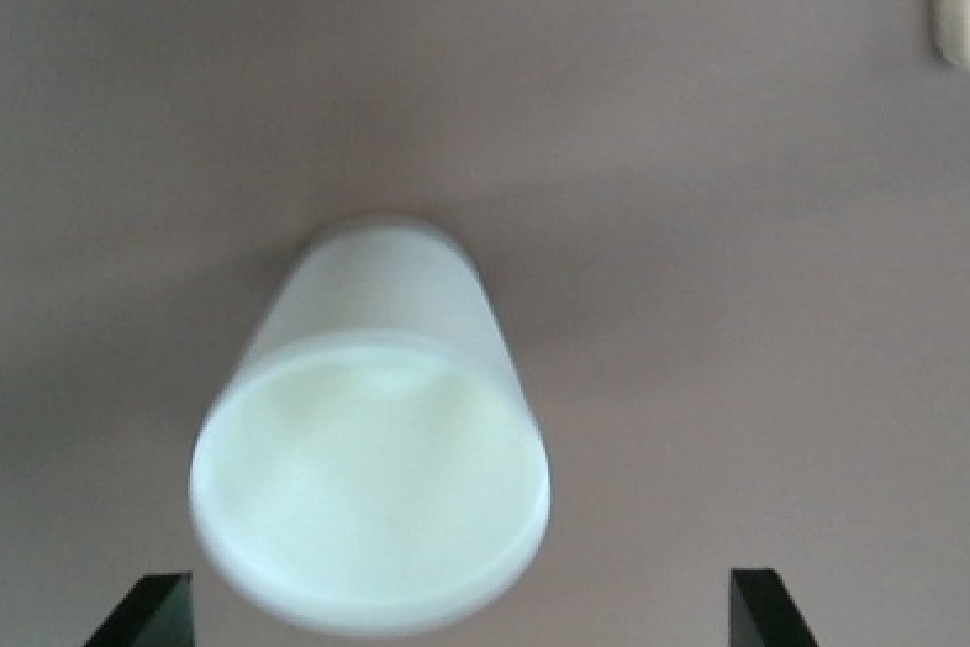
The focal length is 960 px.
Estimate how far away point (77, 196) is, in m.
0.254
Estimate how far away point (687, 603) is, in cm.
34.1
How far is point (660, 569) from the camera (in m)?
0.332
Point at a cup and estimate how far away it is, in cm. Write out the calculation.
Position in the image: (366, 472)
Opposite edges: (290, 276), (424, 629)
Apparent size = √((424 − 290)² + (629 − 276)²) = 378 px
True size ≈ 9.2 cm
Distance = focal length × true size ÷ apparent size = 960 × 9.2 ÷ 378 = 23.4 cm
